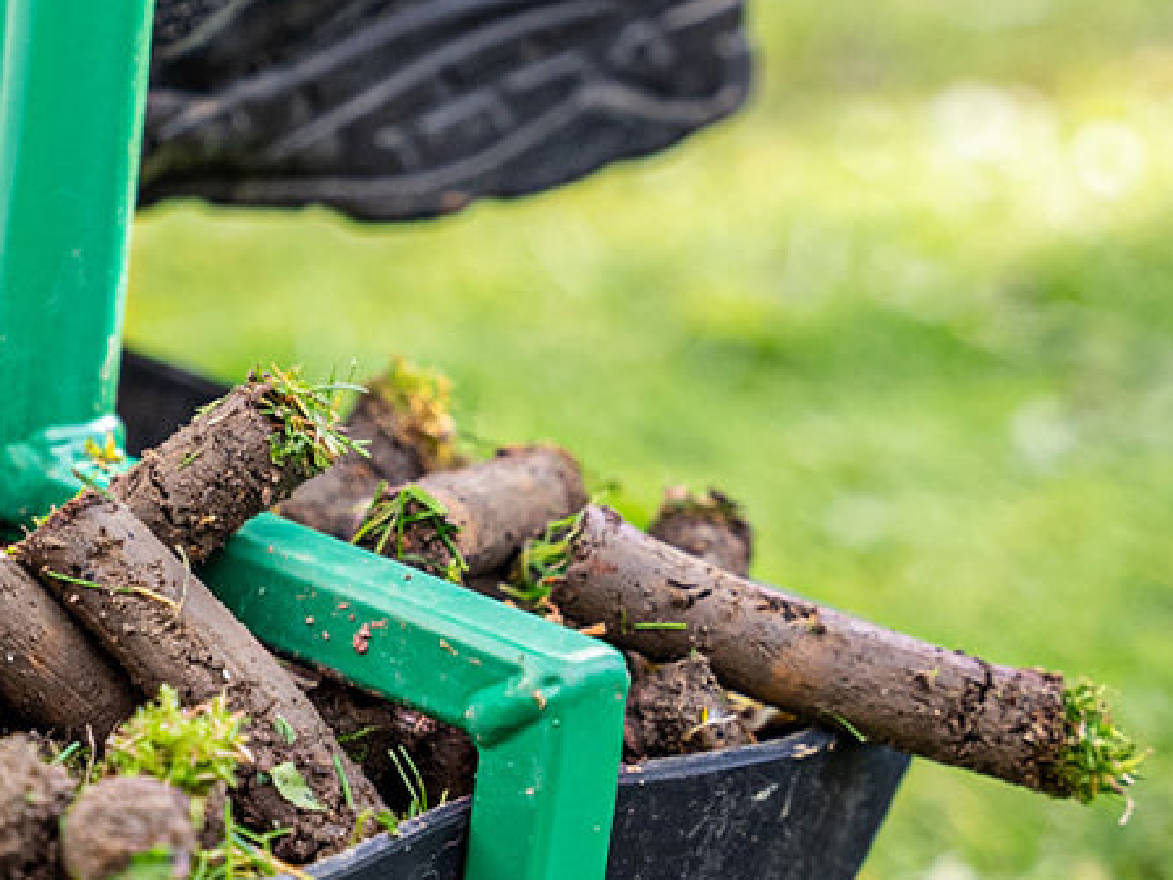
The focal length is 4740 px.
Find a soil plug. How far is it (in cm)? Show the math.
Location: (836, 661)
Edge pixels: (543, 551), (1135, 771)
Size in pixels = √((1135 − 543)² + (771 − 551)²) = 632 px
Actual size ≈ 9.8 cm
Depth = focal length × actual size ÷ size in pixels = 4740 × 9.8 ÷ 632 = 73.5 cm
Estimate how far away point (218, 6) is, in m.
0.844
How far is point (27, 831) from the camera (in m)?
0.654
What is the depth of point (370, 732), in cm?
73.0
